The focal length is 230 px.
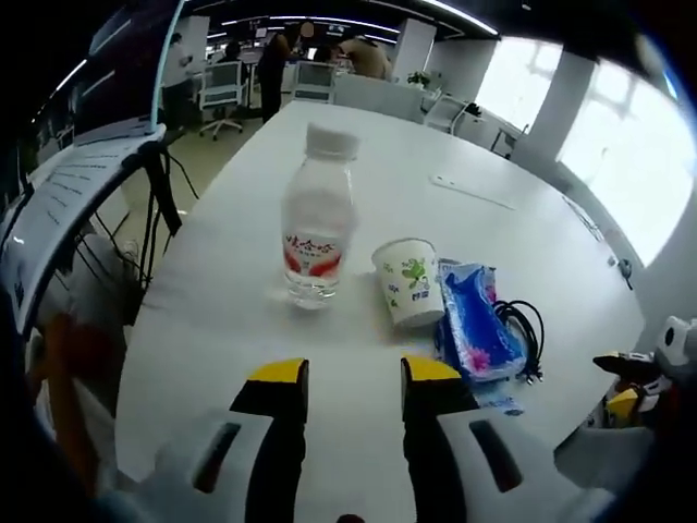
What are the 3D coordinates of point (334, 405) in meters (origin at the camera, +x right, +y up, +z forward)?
(-0.019, -0.131, 0.176)

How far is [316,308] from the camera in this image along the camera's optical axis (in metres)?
0.23

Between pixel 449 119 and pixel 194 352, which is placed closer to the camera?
pixel 194 352

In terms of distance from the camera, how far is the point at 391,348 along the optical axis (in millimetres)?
224

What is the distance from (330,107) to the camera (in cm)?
80.7

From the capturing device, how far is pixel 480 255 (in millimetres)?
358

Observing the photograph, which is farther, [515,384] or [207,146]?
[207,146]

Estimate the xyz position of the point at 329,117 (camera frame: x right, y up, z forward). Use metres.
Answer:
(-0.092, 0.500, 0.693)

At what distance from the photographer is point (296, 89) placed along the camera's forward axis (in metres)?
1.97

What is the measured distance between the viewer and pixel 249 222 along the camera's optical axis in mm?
296

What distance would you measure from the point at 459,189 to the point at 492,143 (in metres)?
3.30

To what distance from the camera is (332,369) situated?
19.8cm

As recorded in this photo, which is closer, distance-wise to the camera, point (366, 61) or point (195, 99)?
point (366, 61)

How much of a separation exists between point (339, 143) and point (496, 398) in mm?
283

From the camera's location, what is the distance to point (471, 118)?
99.86 inches

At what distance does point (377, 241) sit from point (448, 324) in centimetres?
15.4

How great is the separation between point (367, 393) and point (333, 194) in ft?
0.57
